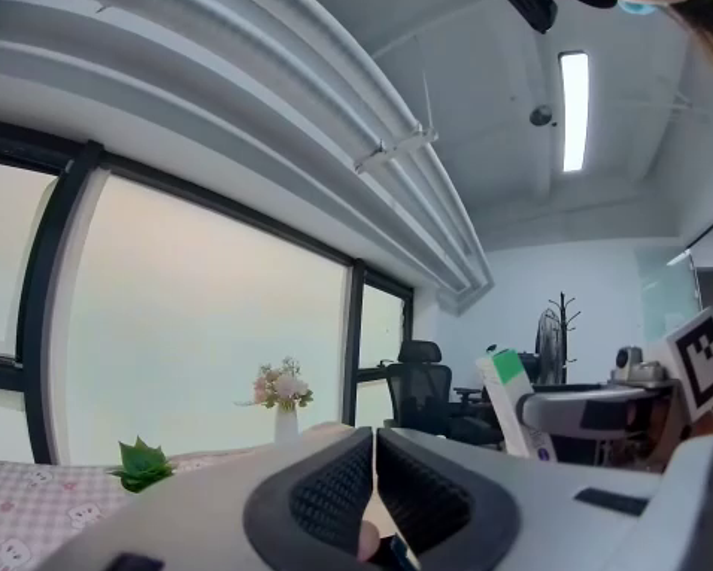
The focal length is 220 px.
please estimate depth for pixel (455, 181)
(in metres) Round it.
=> I'd say 2.83 m.
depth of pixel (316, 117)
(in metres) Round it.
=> Around 0.84 m.
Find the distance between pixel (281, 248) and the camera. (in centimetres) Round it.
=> 137 cm from the camera.
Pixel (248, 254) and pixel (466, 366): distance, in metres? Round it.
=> The distance is about 2.83 m.
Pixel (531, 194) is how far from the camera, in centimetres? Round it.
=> 270 cm.
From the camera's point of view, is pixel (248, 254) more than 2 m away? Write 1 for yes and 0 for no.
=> 0
